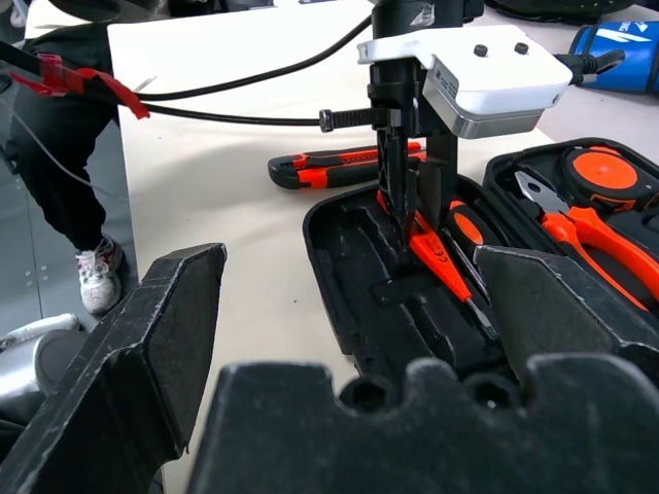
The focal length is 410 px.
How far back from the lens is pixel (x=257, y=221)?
31.2 cm
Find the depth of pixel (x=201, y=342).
7.9 cm
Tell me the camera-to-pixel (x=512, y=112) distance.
15.4 cm
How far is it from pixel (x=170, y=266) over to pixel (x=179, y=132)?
35.5 cm
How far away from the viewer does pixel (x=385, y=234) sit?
27.7 cm
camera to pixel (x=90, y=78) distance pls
26.1 cm
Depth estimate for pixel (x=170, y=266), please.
7.3 cm
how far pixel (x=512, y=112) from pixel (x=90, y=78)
25.3 cm
